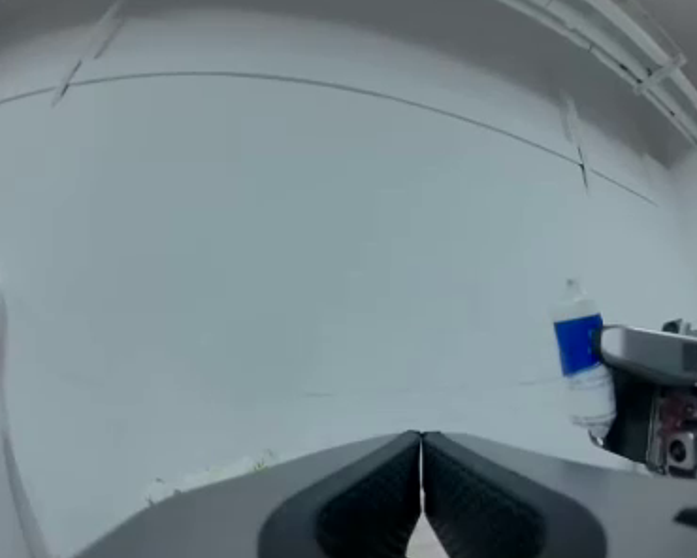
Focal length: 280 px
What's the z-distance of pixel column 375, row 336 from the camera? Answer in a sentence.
As far as I can tell, pixel column 375, row 336 is 83.8 cm from the camera.
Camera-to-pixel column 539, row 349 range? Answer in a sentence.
Seen from the camera, pixel column 539, row 349 lies at a depth of 89.5 cm.
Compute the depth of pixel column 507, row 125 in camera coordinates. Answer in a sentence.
From the lens, pixel column 507, row 125 is about 110.3 cm away.
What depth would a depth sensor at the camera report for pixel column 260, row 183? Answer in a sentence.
The picture puts pixel column 260, row 183 at a depth of 89.4 cm.
